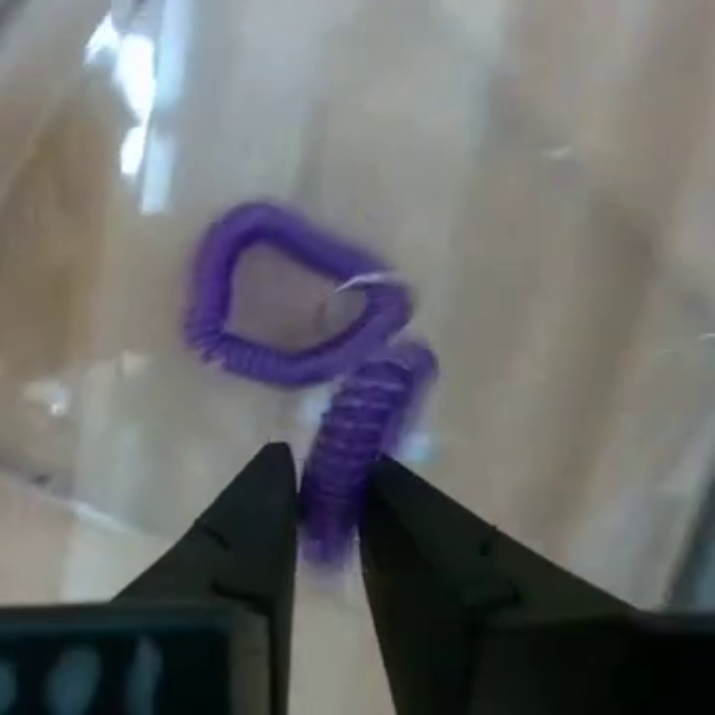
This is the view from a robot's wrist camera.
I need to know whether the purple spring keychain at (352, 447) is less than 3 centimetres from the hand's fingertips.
yep
